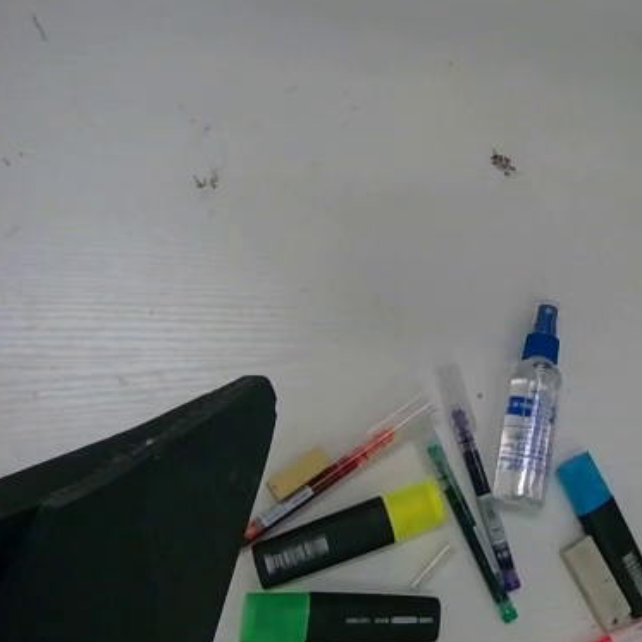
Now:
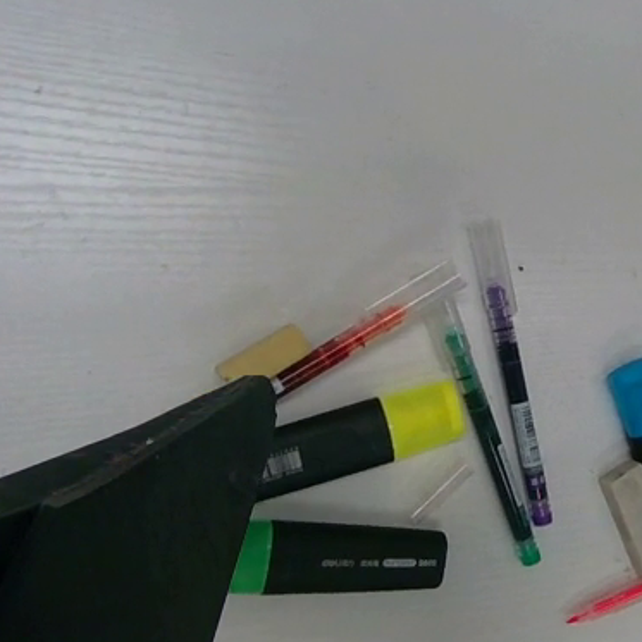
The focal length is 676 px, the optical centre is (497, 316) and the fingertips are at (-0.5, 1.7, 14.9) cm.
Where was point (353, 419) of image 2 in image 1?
[363, 512]
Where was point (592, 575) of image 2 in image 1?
[562, 631]
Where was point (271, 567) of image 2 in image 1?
[309, 627]
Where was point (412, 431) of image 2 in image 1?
[406, 519]
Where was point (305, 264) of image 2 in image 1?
[324, 405]
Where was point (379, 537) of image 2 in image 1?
[388, 601]
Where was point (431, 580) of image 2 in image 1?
[430, 635]
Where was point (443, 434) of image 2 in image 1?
[430, 521]
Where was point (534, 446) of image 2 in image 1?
[497, 527]
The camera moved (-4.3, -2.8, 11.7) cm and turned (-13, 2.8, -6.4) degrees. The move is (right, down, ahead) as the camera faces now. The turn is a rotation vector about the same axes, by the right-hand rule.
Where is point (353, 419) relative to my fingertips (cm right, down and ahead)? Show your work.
Same point in image 1: (363, 512)
Lens distortion: small
With the camera's turn undone = (363, 512) rotated by (13, -2.8, 6.4) degrees = (322, 338)
Parallax in y = 338 - 419 = -81 px
Pixels from centre = 338 - 316 = 22 px
Depth = (focal length × move down - pixels from centre × move ahead) / parallax = (676 × (-2.8) - 22 × 11.7) / (-81) = (-1892.8 - 257.4) / (-81) = -2150.2 / (-81) = 26.5 cm
Right of the camera = (x - centre x) × depth / focal length = (353 - 497) × 26.5 / 676 = -5.6 cm
Down from the camera = (y - centre y) × depth / focal length = (419 - 316) × 26.5 / 676 = 4.0 cm
From the fingertips = (right, down, depth) - fingertips = (-5.6, 4.0, 26.5) - (-0.5, 1.7, 14.9) = (-5.1, 2.3, 11.6) cm
Between the fingers? no
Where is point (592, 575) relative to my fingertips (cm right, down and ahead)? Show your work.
Same point in image 1: (562, 631)
Lens distortion: small
With the camera's turn undone = (562, 631) rotated by (13, -2.8, 6.4) degrees = (501, 462)
Parallax in y = 462 - 575 = -113 px
Pixels from centre = 462 - 316 = 146 px
Depth = (focal length × move down - pixels from centre × move ahead) / parallax = (676 × (-2.8) - 146 × 11.7) / (-113) = (-1892.8 - 1708.2) / (-113) = -3601 / (-113) = 31.9 cm
Right of the camera = (x - centre x) × depth / focal length = (592 - 497) × 31.9 / 676 = 4.5 cm
Down from the camera = (y - centre y) × depth / focal length = (575 - 316) × 31.9 / 676 = 12.2 cm
From the fingertips = (right, down, depth) - fingertips = (4.5, 12.2, 31.9) - (-0.5, 1.7, 14.9) = (5.0, 10.5, 17.0) cm
Between the fingers? no
